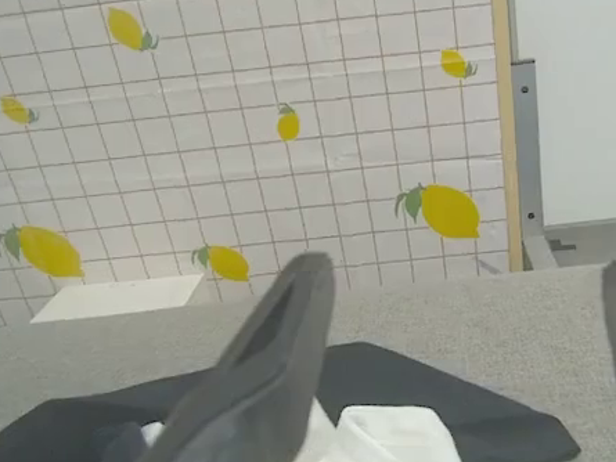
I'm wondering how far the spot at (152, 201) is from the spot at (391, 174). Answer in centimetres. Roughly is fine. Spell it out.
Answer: thirty-four centimetres
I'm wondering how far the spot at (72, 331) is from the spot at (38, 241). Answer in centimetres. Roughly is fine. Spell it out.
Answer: sixty-one centimetres
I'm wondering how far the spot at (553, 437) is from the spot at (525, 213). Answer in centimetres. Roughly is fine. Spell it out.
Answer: eighty-four centimetres
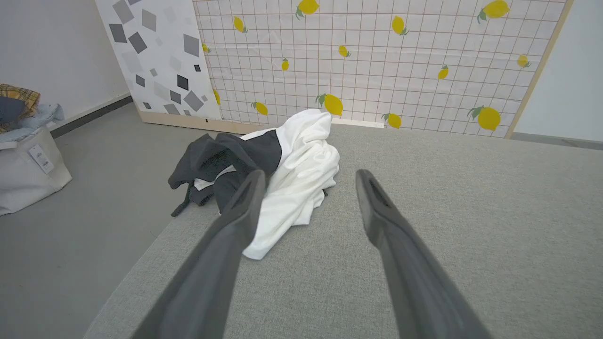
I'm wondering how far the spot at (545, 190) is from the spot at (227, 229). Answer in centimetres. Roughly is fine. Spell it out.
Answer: forty-one centimetres
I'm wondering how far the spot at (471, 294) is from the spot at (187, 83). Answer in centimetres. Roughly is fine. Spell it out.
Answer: one hundred twenty-three centimetres
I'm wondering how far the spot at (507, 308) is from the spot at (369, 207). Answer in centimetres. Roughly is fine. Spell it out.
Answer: twenty-one centimetres
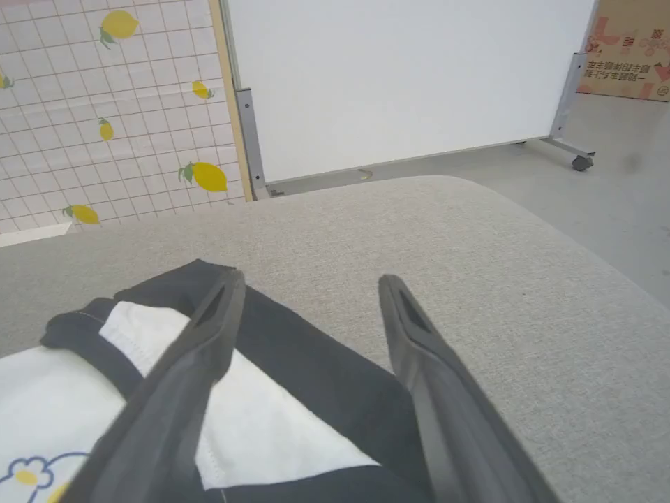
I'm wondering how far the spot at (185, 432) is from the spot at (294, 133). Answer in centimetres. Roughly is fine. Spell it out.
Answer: one hundred seven centimetres
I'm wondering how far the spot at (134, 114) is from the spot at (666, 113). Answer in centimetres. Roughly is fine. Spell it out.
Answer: two hundred thirty-three centimetres
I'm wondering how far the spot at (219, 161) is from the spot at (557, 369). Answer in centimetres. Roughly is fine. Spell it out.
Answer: eighty-two centimetres
